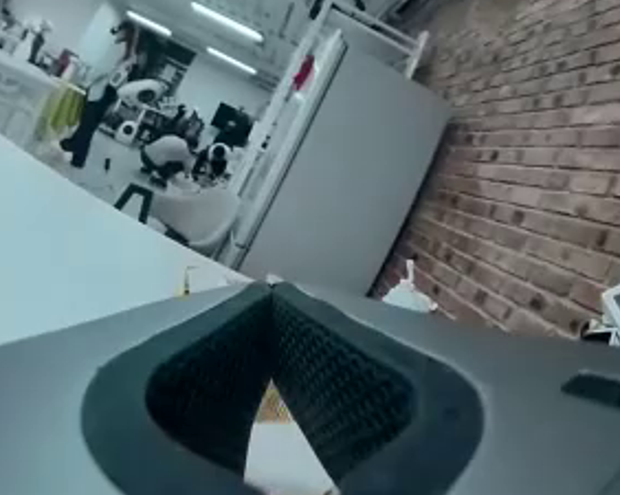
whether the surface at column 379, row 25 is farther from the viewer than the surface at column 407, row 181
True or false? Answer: true
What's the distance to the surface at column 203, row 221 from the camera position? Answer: 4.5 ft
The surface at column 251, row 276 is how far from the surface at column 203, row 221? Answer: 1.1 ft
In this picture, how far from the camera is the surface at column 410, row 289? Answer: 2.3 ft
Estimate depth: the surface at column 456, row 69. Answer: 4.5 ft
